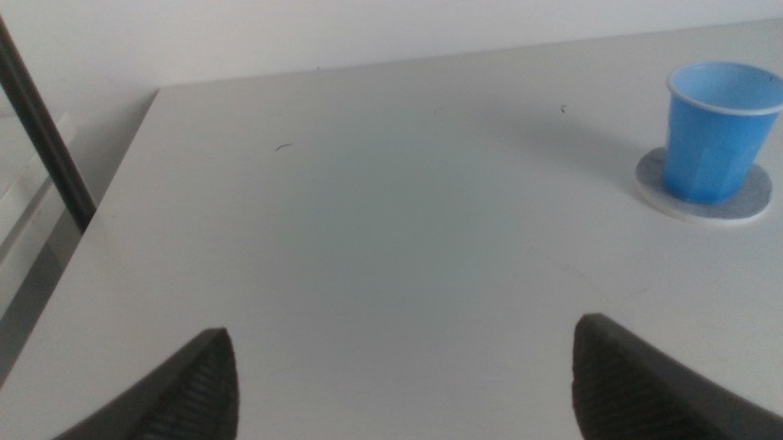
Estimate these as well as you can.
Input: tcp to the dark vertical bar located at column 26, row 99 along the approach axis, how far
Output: 29.8 cm.
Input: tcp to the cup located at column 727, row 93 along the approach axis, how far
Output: 28.0 cm.
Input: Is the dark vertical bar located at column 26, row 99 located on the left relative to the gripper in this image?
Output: Yes.
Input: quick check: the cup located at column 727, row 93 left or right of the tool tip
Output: Right.
